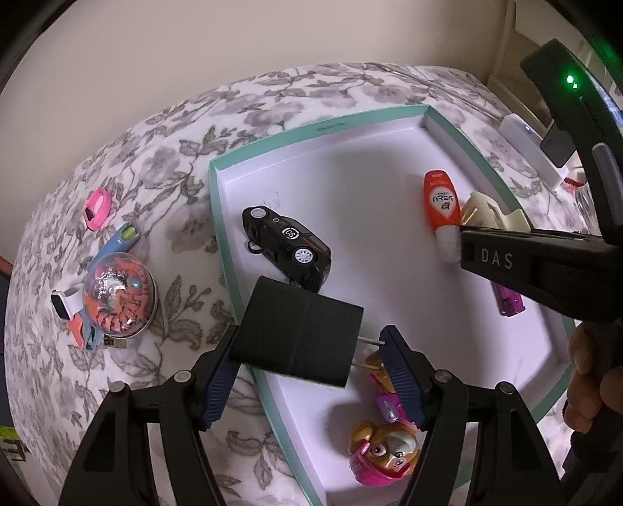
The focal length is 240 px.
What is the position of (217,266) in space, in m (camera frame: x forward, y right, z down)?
(0.178, -0.073, -0.001)

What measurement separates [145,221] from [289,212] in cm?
16.0

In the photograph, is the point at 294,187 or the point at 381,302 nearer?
the point at 381,302

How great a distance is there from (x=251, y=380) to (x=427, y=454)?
12.8 centimetres

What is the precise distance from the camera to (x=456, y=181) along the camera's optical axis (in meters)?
0.18

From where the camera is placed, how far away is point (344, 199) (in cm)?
18.3

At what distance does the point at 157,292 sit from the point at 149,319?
27 millimetres

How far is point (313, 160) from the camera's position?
202 millimetres

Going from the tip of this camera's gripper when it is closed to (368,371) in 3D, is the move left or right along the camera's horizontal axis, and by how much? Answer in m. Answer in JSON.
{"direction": "right", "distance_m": 0.037}

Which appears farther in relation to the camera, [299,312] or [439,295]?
[439,295]

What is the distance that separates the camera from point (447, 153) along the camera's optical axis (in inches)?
7.67

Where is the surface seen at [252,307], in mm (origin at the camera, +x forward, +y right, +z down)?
(99, -25, 17)

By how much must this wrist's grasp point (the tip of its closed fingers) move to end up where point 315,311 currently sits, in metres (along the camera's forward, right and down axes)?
(-0.031, 0.003, -0.016)

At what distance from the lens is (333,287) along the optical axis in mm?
159

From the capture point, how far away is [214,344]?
15.6 cm

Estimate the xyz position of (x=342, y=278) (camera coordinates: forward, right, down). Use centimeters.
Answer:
(16.1, 2.2, 0.8)

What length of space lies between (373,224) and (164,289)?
179 mm

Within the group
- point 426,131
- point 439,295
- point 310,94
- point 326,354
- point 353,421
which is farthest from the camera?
point 310,94

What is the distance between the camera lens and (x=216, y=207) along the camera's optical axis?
16.2 cm

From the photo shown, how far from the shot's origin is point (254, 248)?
6.66 inches

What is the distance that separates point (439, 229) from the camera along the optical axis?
15.2cm

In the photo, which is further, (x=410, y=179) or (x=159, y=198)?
(x=159, y=198)

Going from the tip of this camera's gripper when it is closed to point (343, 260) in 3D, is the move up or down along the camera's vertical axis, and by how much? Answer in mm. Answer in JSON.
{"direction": "up", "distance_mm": 39}

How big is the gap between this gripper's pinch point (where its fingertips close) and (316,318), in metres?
0.04

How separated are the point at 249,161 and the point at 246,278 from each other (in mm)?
107

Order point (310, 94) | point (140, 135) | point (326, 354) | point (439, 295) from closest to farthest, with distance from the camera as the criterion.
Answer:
point (326, 354) < point (439, 295) < point (310, 94) < point (140, 135)

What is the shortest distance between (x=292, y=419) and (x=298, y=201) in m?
0.16
